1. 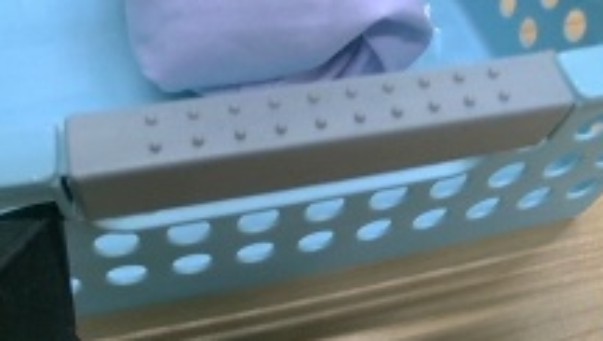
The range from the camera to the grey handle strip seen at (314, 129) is 8.8 cm.
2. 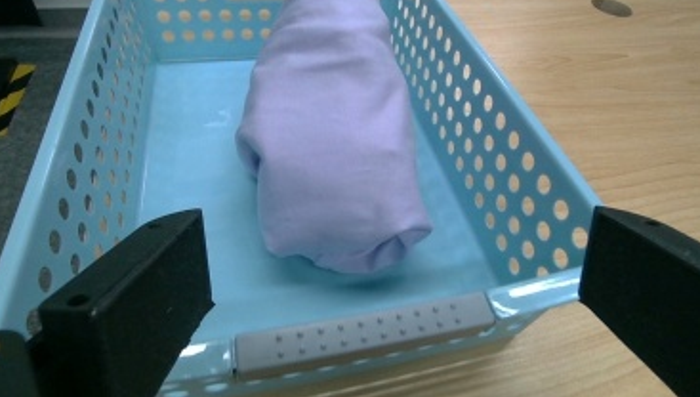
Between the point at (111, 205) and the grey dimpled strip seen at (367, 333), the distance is 14.8 cm.
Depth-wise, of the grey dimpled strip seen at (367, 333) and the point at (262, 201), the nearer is the grey dimpled strip seen at (367, 333).
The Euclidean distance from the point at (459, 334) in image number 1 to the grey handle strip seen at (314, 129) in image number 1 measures 9.5 cm.
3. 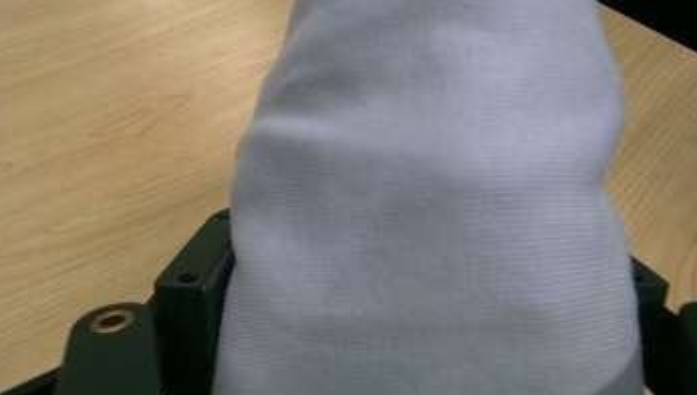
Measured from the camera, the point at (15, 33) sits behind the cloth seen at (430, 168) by 22.2 cm.
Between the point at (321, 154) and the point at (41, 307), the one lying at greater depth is the point at (41, 307).
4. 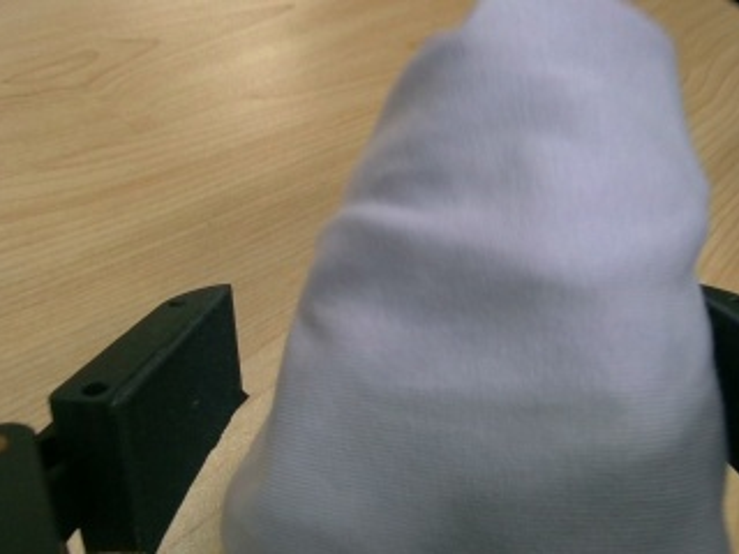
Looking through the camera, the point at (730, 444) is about 7.6 cm away.
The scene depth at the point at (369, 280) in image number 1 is 16.6 cm.
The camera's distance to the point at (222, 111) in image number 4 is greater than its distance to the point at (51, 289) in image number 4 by 5.2 cm.
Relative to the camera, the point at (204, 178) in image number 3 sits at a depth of 22.5 cm.
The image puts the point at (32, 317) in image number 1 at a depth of 7.5 cm.
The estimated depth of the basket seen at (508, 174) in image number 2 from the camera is 21.2 cm.
